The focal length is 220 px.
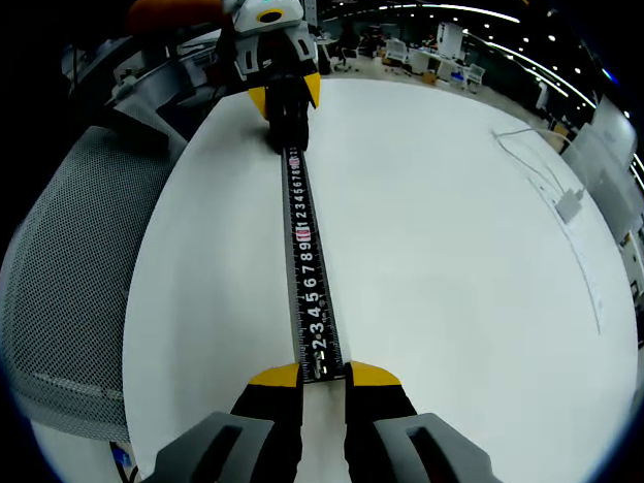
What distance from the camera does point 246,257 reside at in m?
0.161

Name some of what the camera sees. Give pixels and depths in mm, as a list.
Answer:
- blade [301, 252]: 153 mm
- case [285, 111]: 217 mm

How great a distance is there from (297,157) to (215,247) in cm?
12.5

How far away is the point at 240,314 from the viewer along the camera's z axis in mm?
136

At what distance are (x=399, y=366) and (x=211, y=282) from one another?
146mm

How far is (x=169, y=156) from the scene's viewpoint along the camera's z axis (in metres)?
0.274

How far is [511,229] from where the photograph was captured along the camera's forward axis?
6.92 inches

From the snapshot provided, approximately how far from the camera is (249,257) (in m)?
0.161

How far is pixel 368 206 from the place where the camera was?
0.615 feet

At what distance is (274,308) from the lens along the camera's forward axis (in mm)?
139

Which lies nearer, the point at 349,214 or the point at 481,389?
the point at 481,389

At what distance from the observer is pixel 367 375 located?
85 mm

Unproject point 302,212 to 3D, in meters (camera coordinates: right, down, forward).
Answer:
(-0.015, -0.024, 0.175)

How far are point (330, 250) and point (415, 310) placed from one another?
7.5 centimetres

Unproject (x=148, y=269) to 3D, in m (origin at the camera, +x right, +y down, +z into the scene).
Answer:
(-0.163, 0.023, 0.156)

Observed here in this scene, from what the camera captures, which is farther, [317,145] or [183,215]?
[317,145]
